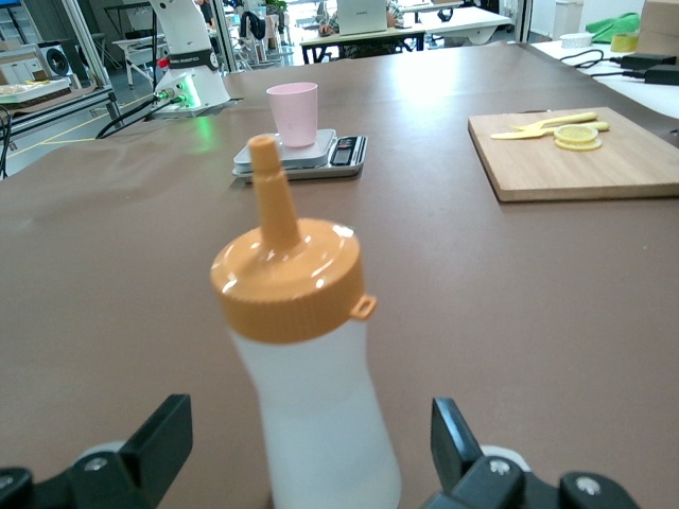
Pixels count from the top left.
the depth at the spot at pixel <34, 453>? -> 27.0 centimeters
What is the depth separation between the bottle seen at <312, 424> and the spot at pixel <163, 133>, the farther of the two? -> 81.5 centimeters
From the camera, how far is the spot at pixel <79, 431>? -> 28.1 centimeters
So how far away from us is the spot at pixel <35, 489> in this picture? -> 10.2 centimeters
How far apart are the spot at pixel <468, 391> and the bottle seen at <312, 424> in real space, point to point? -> 14.9 centimeters
